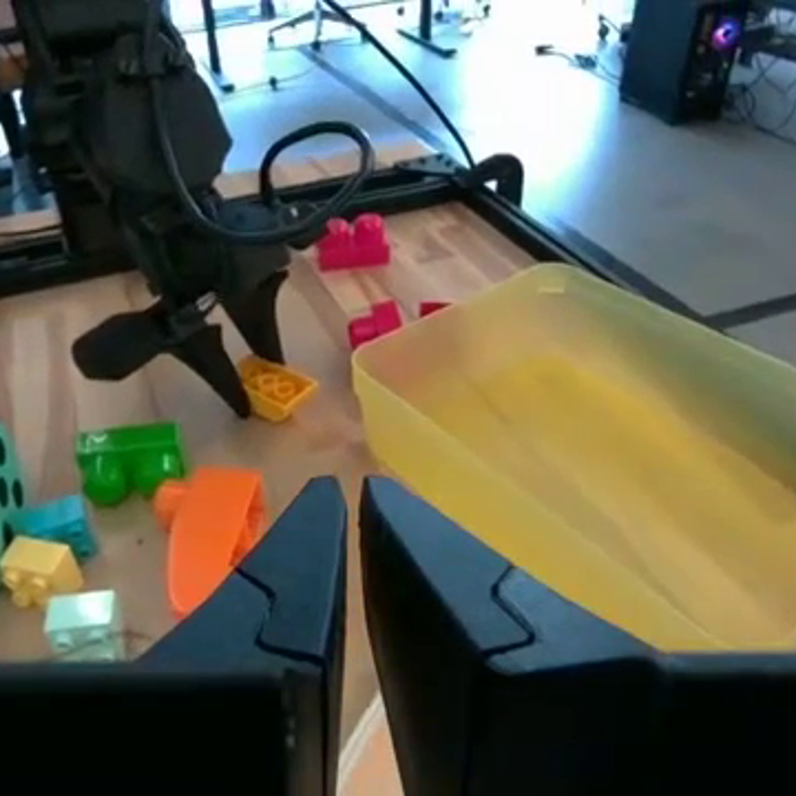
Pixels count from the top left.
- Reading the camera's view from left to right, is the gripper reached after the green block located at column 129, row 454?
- Yes.
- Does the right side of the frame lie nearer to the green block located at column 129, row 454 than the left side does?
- No.
